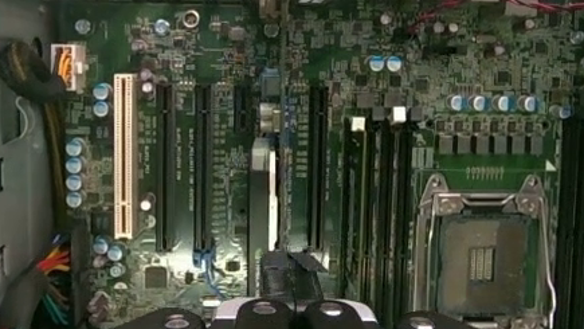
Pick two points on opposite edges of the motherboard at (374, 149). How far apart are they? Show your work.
Real span ≈ 26.9 cm
Edges: (66, 145), (564, 153)
Span in the image = √((564 - 66)² + (153 - 145)²) = 498 px
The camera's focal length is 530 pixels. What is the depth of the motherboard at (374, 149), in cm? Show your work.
Distance from the camera = focal length · real span / span in the image = 530 · 26.9 / 498 = 28.6 cm
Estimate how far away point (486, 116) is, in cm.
28.7
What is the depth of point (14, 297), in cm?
22.0
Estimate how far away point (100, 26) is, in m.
0.275
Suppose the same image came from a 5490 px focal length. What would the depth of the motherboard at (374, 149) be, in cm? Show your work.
Distance from the camera = focal length · real span / span in the image = 5490 · 26.9 / 498 = 296.5 cm
